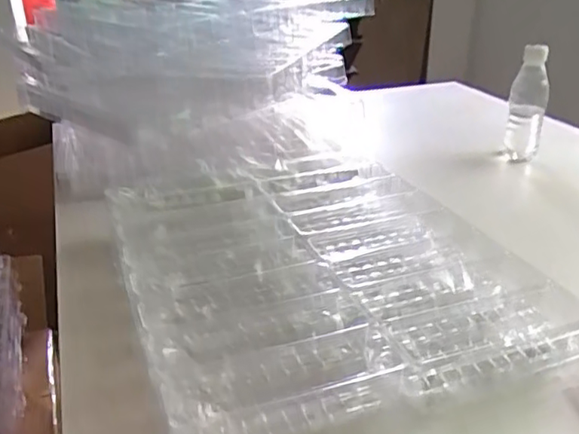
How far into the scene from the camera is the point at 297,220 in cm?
63.1

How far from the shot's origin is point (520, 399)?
475 mm

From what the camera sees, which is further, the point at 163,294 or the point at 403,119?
the point at 403,119

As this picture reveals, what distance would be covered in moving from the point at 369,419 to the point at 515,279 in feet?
0.615

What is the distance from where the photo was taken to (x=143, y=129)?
0.833 m

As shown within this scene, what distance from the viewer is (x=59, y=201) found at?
0.788 meters

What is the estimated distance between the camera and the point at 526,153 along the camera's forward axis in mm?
913

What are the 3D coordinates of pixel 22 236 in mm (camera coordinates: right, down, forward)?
(-629, 45, 1413)

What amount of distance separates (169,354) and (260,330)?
0.252 feet

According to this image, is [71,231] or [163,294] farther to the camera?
[71,231]

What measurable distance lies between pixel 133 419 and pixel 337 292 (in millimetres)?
187

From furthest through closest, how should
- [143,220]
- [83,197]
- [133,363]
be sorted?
[83,197] → [143,220] → [133,363]

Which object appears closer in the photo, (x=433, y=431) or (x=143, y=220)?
(x=433, y=431)

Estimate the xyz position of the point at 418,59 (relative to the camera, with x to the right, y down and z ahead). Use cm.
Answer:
(58.9, -72.0, 274.9)

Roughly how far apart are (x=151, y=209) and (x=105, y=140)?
174 mm

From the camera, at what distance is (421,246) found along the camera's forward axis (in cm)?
59.4

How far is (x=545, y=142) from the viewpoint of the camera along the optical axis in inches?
35.50

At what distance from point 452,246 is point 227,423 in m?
0.292

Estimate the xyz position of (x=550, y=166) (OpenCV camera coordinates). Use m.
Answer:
(0.392, -0.076, 0.900)

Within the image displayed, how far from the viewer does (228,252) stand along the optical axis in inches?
22.80

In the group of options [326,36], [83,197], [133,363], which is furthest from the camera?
[326,36]

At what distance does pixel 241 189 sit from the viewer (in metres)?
0.711

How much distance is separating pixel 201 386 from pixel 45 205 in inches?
40.98
